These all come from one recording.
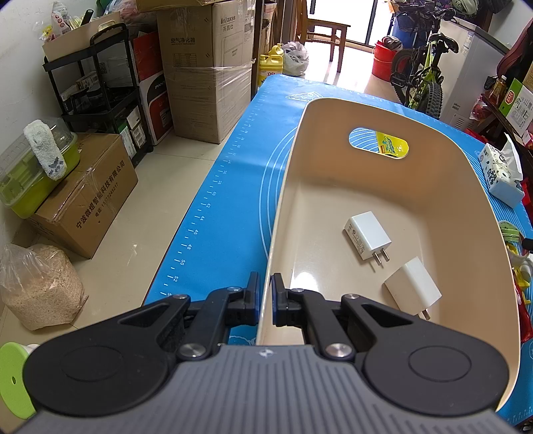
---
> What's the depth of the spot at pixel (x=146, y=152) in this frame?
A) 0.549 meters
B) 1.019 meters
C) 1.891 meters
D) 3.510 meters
B)
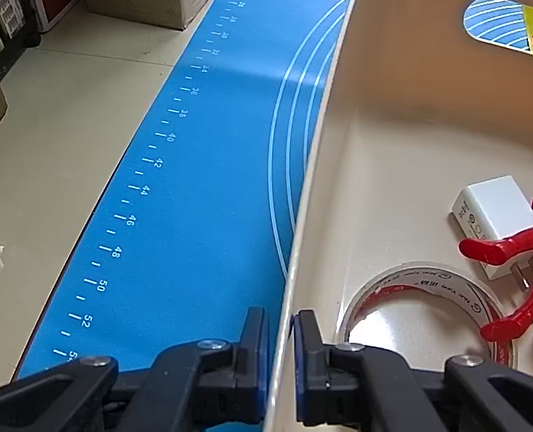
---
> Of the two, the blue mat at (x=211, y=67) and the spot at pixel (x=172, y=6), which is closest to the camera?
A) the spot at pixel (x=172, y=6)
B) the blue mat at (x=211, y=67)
B)
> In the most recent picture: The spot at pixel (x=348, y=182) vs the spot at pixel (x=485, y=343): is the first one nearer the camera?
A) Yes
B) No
B)
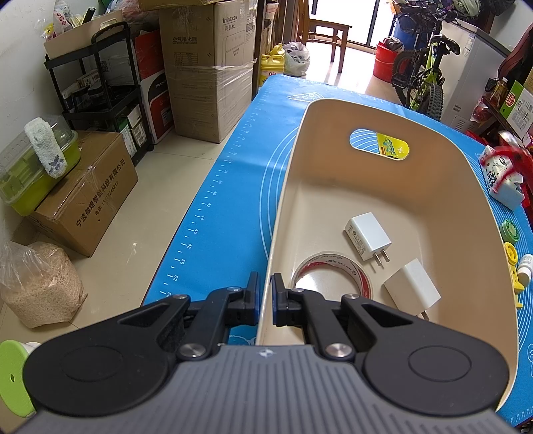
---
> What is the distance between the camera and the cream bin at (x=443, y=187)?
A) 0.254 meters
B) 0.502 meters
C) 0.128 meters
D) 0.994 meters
A)
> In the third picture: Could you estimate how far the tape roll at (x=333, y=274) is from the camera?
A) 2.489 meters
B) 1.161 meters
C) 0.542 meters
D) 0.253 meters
D)
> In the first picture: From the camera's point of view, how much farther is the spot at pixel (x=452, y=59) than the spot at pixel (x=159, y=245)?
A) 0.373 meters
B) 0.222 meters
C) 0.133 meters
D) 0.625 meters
B)
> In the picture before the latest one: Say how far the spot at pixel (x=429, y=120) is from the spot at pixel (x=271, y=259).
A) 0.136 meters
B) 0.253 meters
A)
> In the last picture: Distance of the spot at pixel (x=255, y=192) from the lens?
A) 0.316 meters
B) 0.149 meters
A)
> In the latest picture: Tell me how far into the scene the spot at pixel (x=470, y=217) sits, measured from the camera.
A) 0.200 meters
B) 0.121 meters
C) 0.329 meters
A)
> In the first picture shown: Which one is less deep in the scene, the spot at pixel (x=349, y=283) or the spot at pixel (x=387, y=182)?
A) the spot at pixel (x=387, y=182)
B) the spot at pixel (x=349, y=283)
B)
